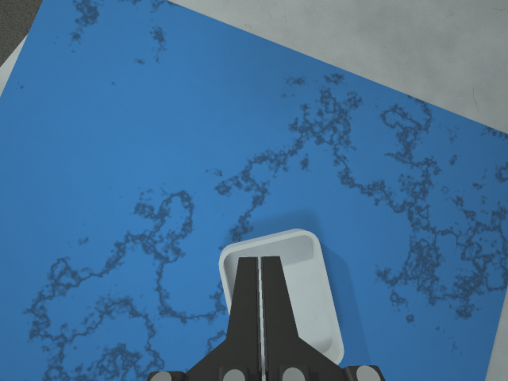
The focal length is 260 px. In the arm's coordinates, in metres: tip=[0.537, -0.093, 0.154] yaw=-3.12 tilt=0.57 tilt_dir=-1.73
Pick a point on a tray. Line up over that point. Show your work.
Tray: at (299, 284)
Where the gripper would land: (244, 235)
Gap right in the picture ≈ 0.038 m
Gap up in the picture ≈ -0.036 m
Picture right, in the arm's axes = (cos(yaw), sin(yaw)) = (cos(-3.12), sin(-3.12)) = (-1.000, -0.022)
Picture up, in the arm's axes = (-sin(yaw), cos(yaw)) = (0.022, -1.000)
Move = gap right × picture right + gap up × picture up = 0.038 × (-1.000, -0.022) + (-0.036) × (0.022, -1.000) = (-0.039, 0.035) m
Target = tip + move = (0.537, -0.093) + (-0.039, 0.035) = (0.498, -0.058) m
Distance to move = √((-0.039)² + 0.035²) = 0.052 m
Lined up before the move (within 0.02 m)? 0.052 ≥ 0.02, so no
